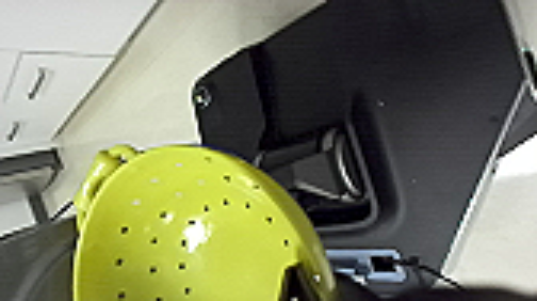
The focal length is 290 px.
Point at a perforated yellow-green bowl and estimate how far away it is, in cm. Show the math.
Location: (145, 203)
Endpoints: (81, 224), (311, 224)
Span in the image = 311 − 81 = 230 px
Real span ≈ 12.0 cm
Depth = focal length × real span / span in the image = 290 × 12.0 / 230 = 15.1 cm
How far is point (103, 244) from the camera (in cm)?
15.6
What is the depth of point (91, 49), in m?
1.246
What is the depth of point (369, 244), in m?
0.479
